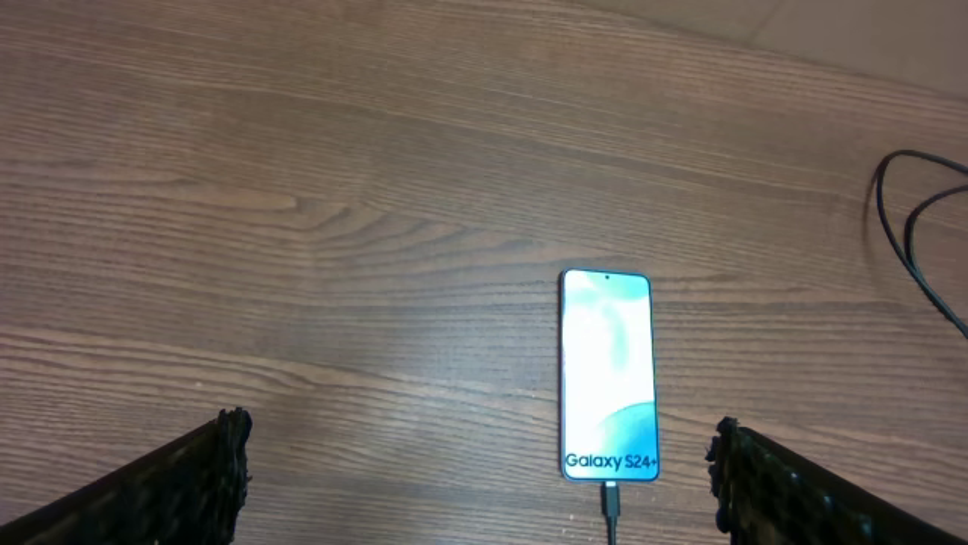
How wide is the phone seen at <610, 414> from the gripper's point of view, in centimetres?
It's about 7.3 cm across.

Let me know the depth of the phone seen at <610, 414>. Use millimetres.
That's 365 mm.

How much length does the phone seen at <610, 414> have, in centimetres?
Roughly 15.5 cm.

